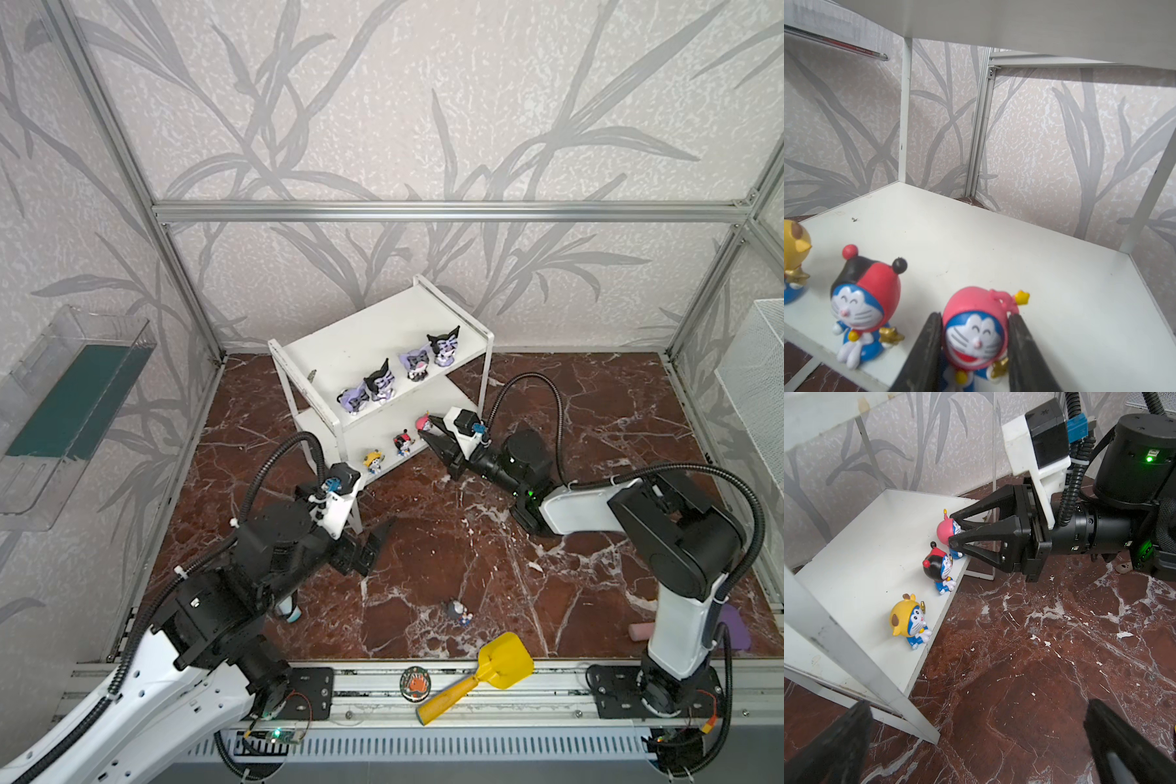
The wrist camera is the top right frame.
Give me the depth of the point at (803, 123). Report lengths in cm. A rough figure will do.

47 cm

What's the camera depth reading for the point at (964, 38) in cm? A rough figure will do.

21 cm

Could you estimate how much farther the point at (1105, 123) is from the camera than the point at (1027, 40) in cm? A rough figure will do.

26 cm

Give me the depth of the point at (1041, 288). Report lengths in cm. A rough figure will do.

17 cm

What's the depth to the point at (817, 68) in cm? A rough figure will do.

45 cm

